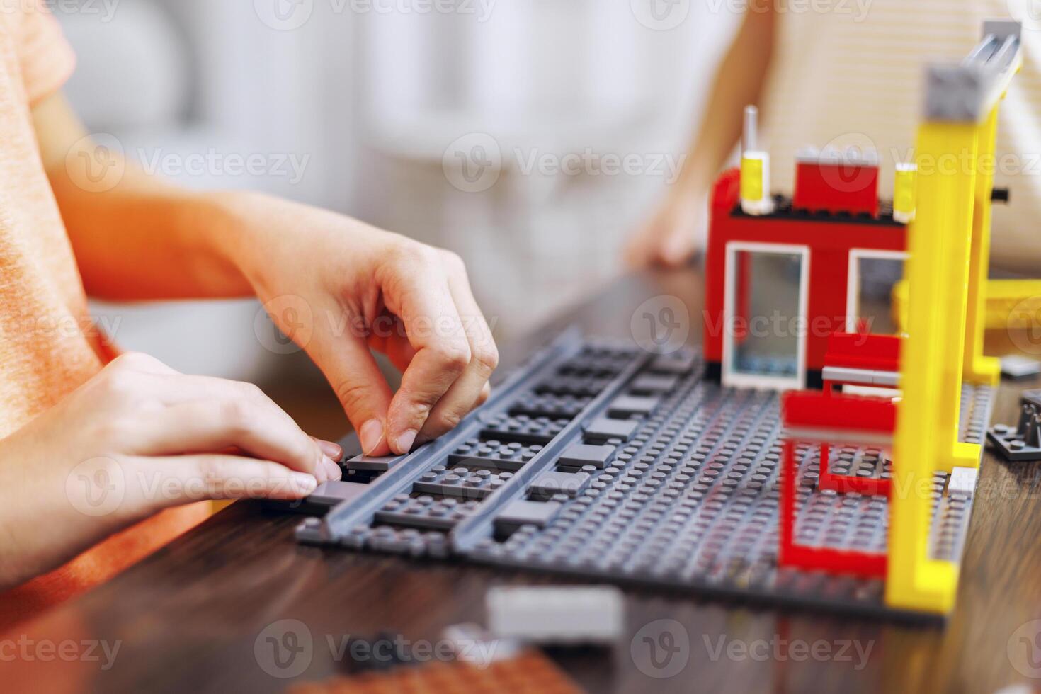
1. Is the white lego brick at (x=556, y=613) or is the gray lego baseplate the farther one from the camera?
The gray lego baseplate
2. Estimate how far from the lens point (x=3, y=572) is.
About 0.433 m
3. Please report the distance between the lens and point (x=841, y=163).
About 0.563 m
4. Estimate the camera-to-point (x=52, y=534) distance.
About 0.432 m
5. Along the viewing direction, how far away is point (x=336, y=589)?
About 0.420 m
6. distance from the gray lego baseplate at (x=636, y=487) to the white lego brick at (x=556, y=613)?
About 0.082 m
